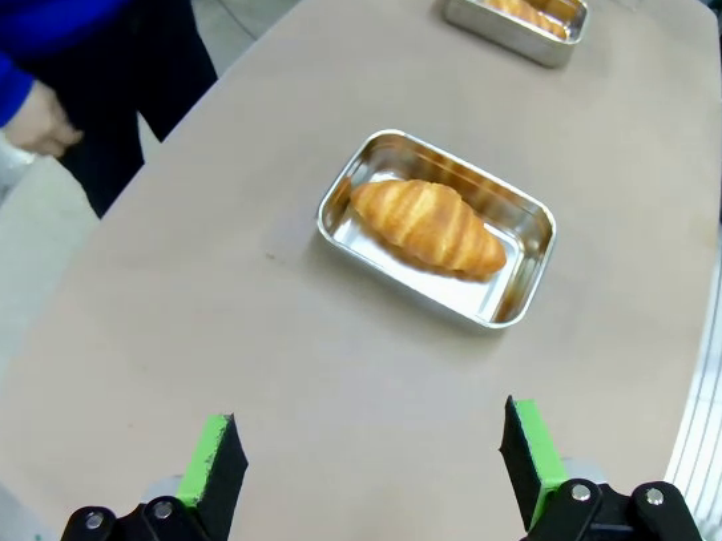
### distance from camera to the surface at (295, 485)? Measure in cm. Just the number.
35.3

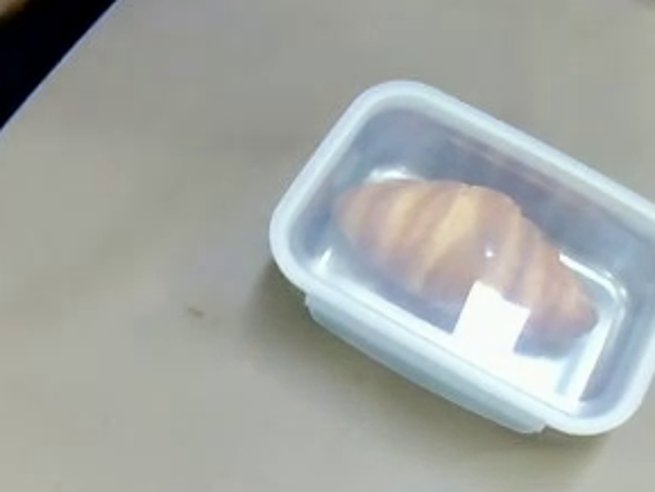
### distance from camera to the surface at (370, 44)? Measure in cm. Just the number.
51.6

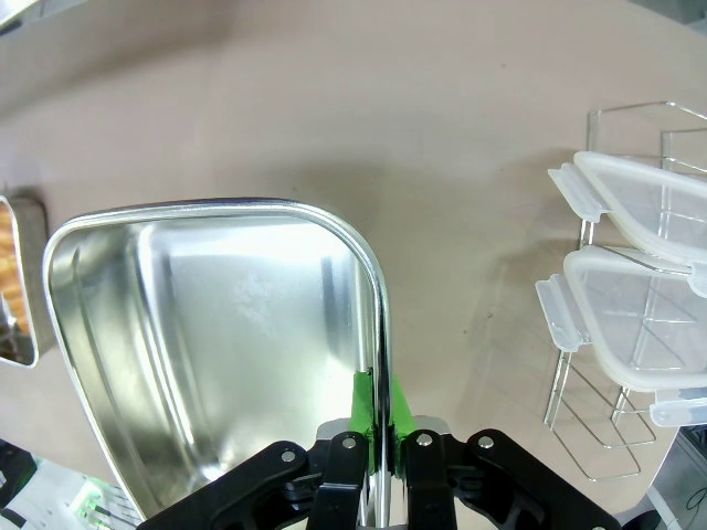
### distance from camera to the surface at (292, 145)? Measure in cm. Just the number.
30.2

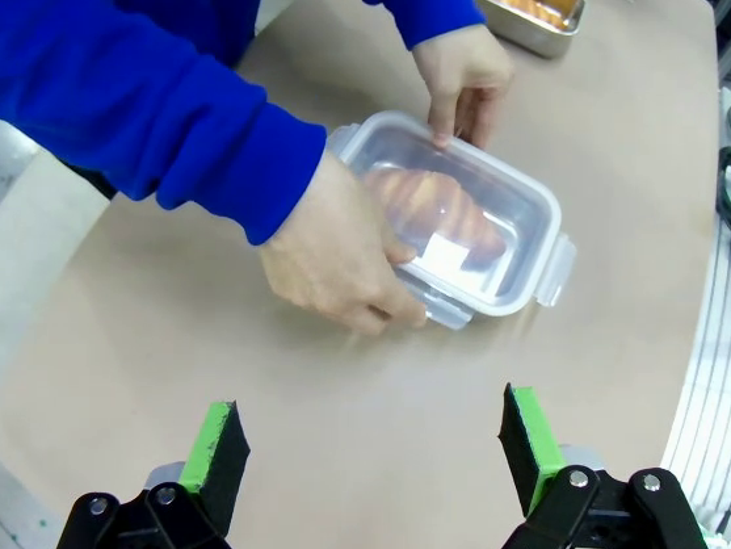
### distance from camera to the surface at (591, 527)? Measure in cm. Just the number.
8.7

